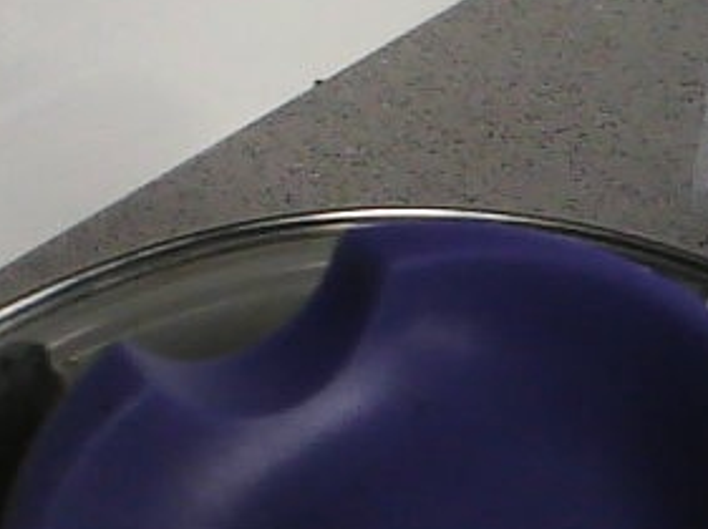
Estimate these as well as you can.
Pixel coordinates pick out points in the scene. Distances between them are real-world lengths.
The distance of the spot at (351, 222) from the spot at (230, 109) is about twenty-three centimetres.
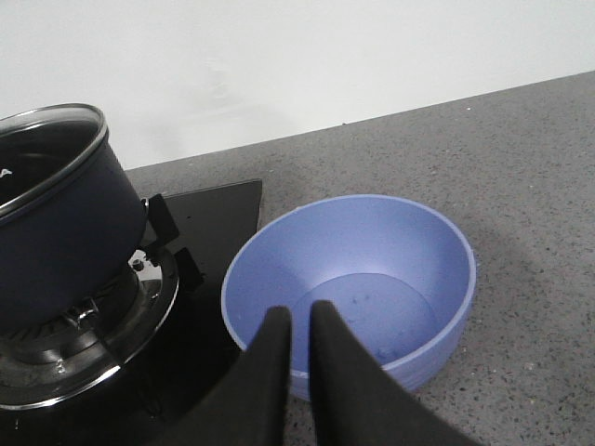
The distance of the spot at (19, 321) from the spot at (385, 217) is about twenty-five centimetres.
